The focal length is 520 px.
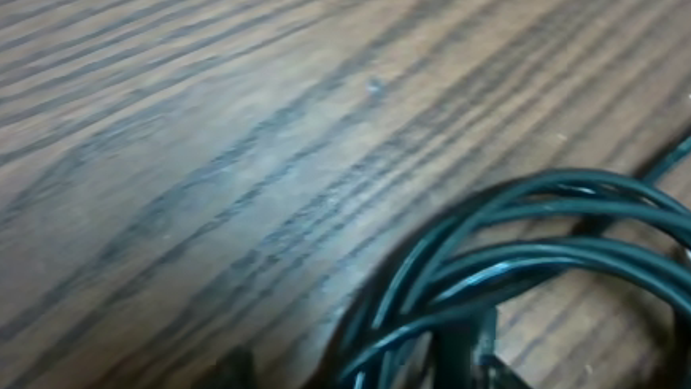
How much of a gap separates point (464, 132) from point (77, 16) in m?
0.094

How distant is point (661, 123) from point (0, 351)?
0.171m

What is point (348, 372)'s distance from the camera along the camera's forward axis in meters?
0.104

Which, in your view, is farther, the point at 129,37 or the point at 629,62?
the point at 629,62

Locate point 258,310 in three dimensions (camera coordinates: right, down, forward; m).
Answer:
(-0.019, 0.025, 0.112)

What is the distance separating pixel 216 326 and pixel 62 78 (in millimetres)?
63

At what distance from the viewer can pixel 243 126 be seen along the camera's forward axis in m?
0.119

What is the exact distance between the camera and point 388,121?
127mm

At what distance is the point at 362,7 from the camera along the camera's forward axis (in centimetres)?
13.2

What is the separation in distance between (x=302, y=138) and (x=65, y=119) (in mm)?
50

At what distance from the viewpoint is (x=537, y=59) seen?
0.140 m

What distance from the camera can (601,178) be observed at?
0.417ft

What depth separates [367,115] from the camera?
0.414 ft

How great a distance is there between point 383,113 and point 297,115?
21 mm

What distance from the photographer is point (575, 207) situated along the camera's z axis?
123 mm

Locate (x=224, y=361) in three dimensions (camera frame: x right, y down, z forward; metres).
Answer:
(-0.020, 0.028, 0.087)

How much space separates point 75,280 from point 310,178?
2.07 inches

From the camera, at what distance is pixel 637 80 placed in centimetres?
14.6

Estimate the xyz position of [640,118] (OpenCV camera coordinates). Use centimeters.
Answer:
(8.5, -2.2, 14.4)

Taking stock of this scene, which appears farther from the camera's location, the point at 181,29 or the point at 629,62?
the point at 629,62

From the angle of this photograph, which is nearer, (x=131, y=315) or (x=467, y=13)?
(x=131, y=315)
